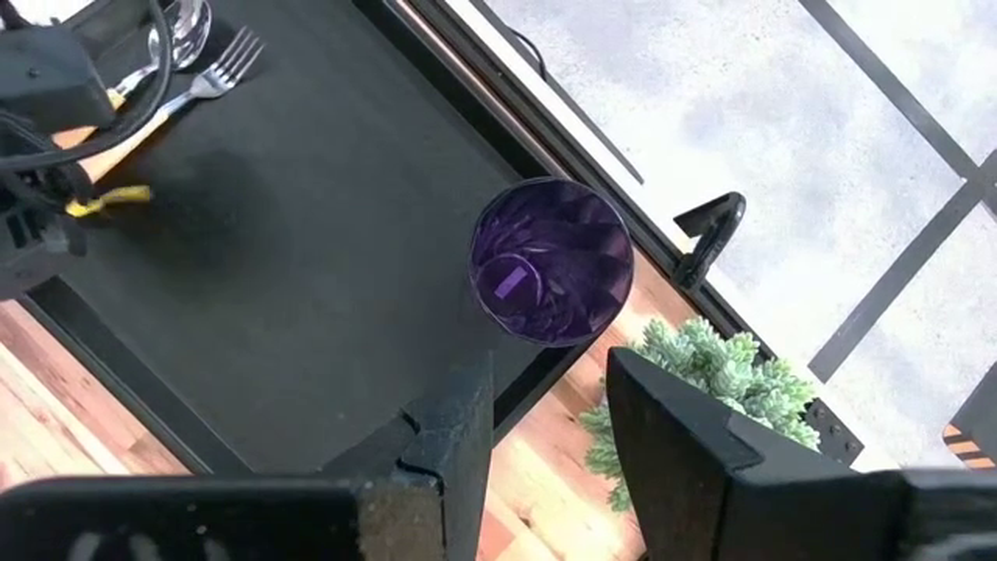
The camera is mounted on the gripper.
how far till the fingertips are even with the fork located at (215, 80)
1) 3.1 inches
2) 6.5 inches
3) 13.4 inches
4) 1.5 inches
3) 13.4 inches
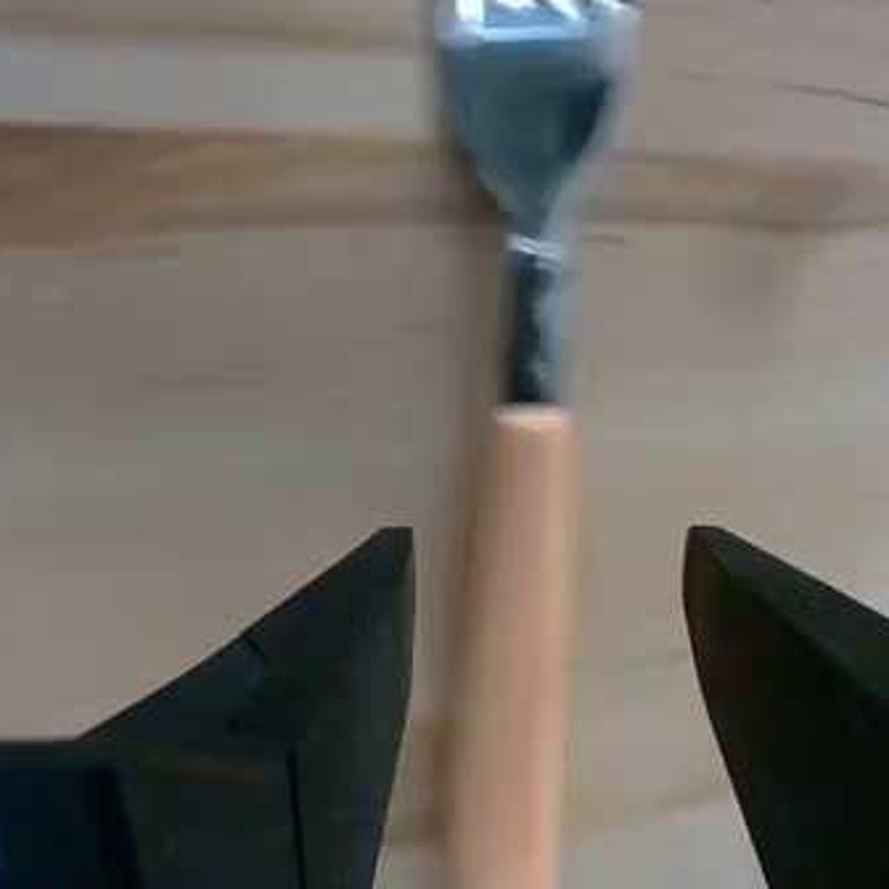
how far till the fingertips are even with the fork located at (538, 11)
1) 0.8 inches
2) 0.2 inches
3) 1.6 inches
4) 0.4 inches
1) 0.8 inches
